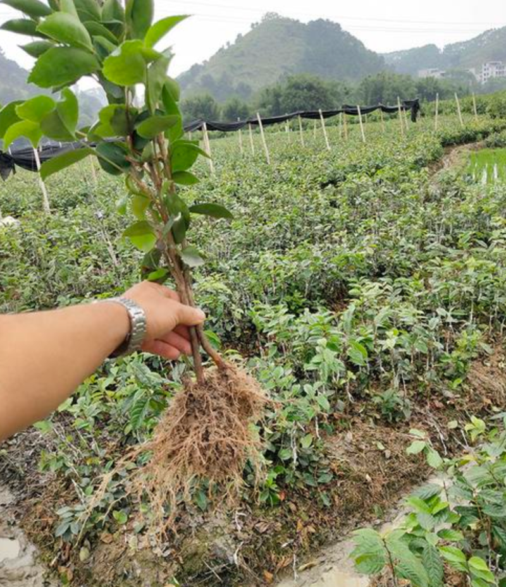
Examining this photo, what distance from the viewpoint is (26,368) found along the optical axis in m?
0.81

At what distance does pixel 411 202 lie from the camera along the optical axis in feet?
16.3

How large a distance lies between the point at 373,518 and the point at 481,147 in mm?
14842

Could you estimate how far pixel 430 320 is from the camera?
8.47 feet

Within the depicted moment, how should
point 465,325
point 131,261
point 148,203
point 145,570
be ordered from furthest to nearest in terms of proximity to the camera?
point 131,261 → point 465,325 → point 145,570 → point 148,203

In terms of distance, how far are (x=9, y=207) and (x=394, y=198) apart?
21.3 ft

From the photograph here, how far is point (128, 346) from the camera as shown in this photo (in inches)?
41.4

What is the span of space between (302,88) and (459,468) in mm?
47878

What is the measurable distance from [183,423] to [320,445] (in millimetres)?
1089

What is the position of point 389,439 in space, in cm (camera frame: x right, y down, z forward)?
(72, 77, 236)

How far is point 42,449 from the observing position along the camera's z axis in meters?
2.52

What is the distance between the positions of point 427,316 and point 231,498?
2200 millimetres

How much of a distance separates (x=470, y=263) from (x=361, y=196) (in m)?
2.43

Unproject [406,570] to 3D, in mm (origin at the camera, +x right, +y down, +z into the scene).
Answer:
(395, 716, 1153)

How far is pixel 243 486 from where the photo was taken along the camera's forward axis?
188 cm

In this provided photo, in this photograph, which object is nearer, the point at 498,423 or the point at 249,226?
the point at 498,423

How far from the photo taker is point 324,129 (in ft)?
40.5

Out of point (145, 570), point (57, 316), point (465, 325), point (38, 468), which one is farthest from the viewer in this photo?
point (465, 325)

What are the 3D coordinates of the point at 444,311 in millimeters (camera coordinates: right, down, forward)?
(1153, 106, 2688)

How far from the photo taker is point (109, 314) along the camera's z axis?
0.99 m

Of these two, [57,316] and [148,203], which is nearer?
[57,316]

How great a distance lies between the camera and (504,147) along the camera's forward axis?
13.7m
